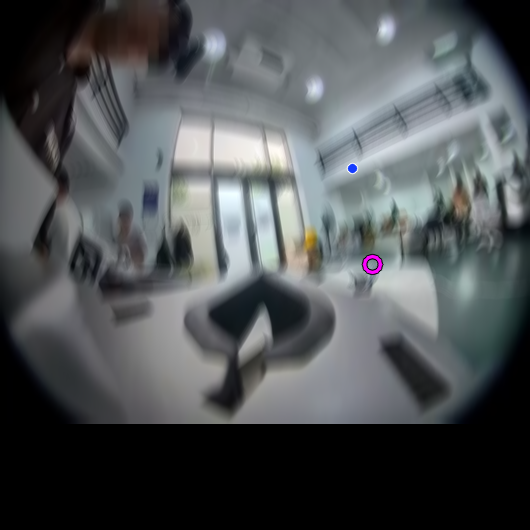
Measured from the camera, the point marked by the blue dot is 329 cm away.
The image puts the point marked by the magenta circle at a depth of 71 cm.
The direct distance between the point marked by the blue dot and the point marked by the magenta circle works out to 359 cm.
